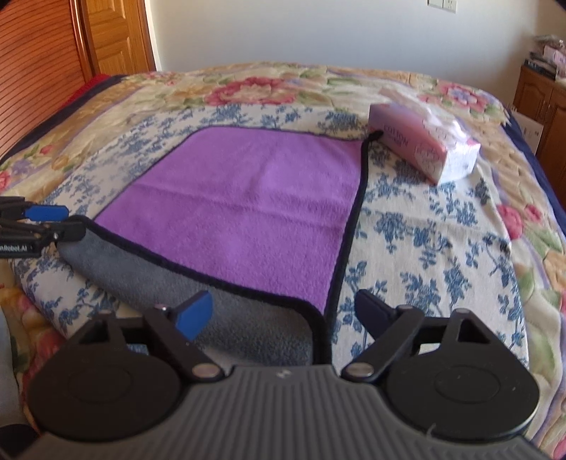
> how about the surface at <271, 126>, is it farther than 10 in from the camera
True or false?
True
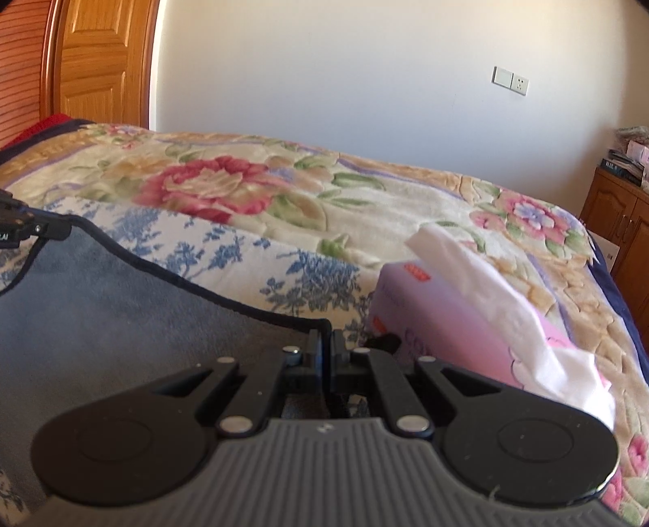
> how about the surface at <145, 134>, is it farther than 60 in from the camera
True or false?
False
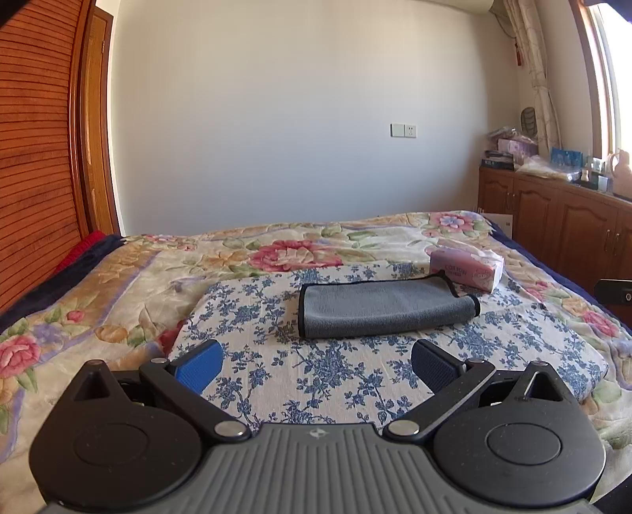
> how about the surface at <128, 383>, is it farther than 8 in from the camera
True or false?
False
